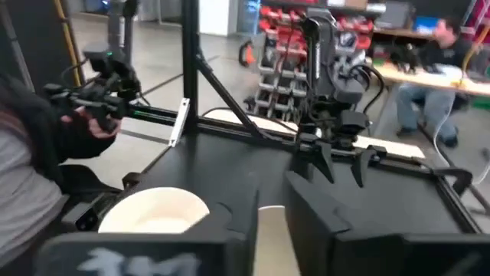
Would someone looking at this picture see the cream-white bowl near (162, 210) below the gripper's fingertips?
yes
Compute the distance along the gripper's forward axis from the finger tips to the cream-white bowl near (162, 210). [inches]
approx. 11in
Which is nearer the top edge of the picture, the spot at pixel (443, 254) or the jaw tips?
the jaw tips
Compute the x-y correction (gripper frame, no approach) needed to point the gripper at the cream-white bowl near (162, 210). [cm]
17cm left, 23cm down
